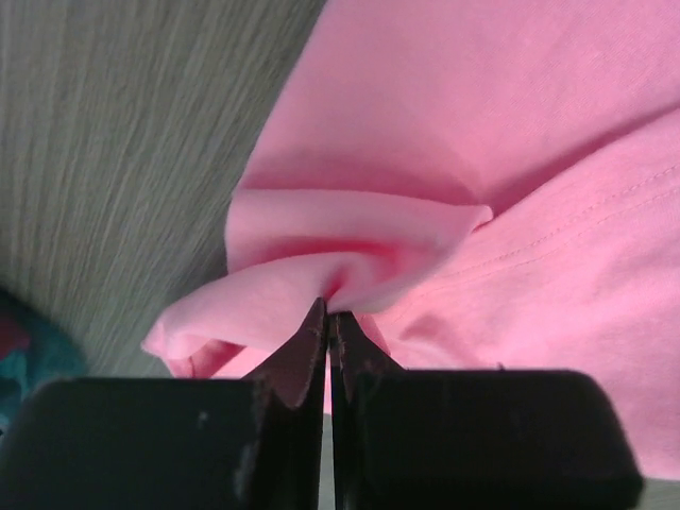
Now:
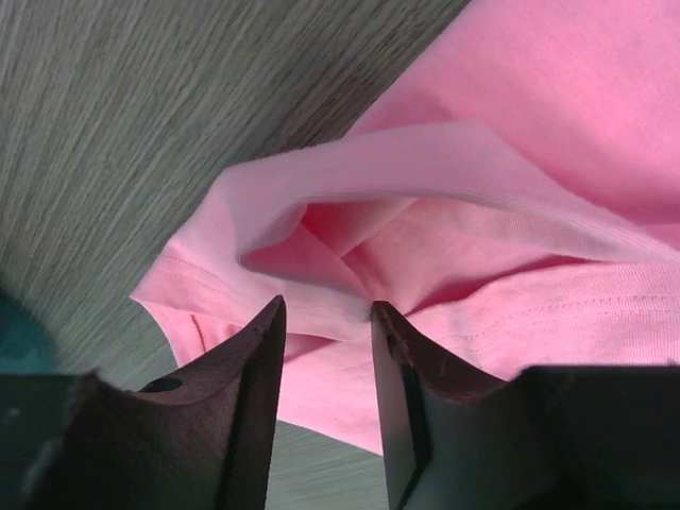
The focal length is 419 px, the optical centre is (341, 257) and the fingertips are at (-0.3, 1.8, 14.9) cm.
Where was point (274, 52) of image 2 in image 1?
[188, 86]
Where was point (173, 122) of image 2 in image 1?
[129, 151]
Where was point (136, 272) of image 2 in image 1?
[131, 279]
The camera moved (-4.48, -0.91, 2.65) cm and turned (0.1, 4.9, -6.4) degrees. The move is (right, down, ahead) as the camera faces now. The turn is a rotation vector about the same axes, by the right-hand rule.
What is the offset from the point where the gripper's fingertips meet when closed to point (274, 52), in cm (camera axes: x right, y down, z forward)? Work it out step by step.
Match in image 1: (188, 86)
Lens distortion: small
Without the rotation = (188, 86) rotated by (-0.1, -4.9, 6.4) degrees = (167, 63)
Disparity in x = 167 - 274 = -107 px
Pixels from centre = 167 - 341 = -174 px
Depth = (focal length * move right - pixels from centre * move ahead) / disparity = (419 * (-4.48) - (-174) * 2.65) / (-107) = (-1877.12 - (-461.1)) / (-107) = -1416.02 / (-107) = 13.2 cm
Right of the camera = (x - centre x) * depth / focal length = (274 - 341) * 13.2 / 419 = -2.1 cm
Down from the camera = (y - centre y) * depth / focal length = (52 - 257) * 13.2 / 419 = -6.5 cm
From the fingertips = (right, down, depth) - fingertips = (-2.1, -6.5, 13.2) - (-0.3, 1.8, 14.9) = (-1.8, -8.3, -1.7) cm
Is that point where the fingertips would close? no
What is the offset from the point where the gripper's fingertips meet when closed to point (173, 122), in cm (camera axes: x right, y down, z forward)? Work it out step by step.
Match in image 1: (129, 151)
Lens distortion: small
Without the rotation = (129, 151) rotated by (-0.1, -4.9, 6.4) degrees = (96, 121)
Disparity in x = 96 - 173 = -77 px
Pixels from centre = 96 - 341 = -245 px
Depth = (focal length * move right - pixels from centre * move ahead) / disparity = (419 * (-4.48) - (-245) * 2.65) / (-77) = (-1877.12 - (-649.25)) / (-77) = -1227.87 / (-77) = 15.9 cm
Right of the camera = (x - centre x) * depth / focal length = (173 - 341) * 15.9 / 419 = -6.4 cm
Down from the camera = (y - centre y) * depth / focal length = (122 - 257) * 15.9 / 419 = -5.1 cm
From the fingertips = (right, down, depth) - fingertips = (-6.4, -5.1, 15.9) - (-0.3, 1.8, 14.9) = (-6.1, -6.9, 1.0) cm
Is that point where the fingertips would close? no
